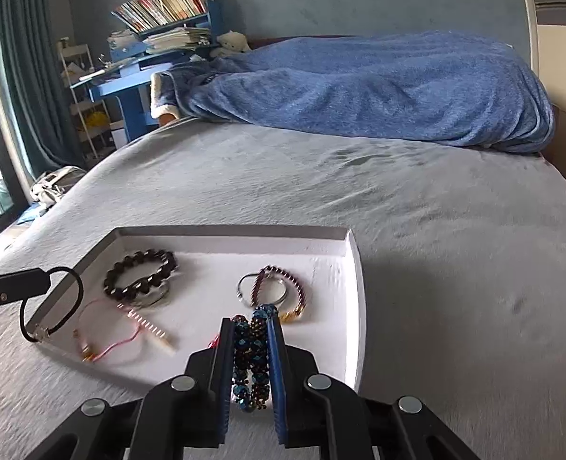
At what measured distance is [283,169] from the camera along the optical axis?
21.24 inches

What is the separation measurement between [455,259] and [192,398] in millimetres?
327

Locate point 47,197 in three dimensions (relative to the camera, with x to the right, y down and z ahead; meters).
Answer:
(-1.277, -0.218, 1.215)

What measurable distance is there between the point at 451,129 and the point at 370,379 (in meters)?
0.766

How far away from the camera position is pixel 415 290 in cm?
26.3

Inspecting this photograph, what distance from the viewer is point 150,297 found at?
27.1 centimetres

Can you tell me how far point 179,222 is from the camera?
0.408 meters

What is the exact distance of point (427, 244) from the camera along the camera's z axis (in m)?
0.328

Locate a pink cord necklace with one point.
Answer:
(114,345)

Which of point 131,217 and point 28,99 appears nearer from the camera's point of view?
point 131,217

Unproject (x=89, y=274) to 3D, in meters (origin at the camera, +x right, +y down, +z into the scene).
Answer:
(-0.225, 0.048, 0.284)

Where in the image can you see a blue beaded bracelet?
(252, 354)

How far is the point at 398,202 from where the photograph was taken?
42.0cm

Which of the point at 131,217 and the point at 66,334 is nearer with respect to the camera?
the point at 66,334

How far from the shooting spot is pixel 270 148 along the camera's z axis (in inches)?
26.33

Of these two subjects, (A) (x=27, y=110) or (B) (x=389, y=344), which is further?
(A) (x=27, y=110)

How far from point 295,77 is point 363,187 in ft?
2.012

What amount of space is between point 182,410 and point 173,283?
24.3 centimetres

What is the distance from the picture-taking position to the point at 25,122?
3.979 feet
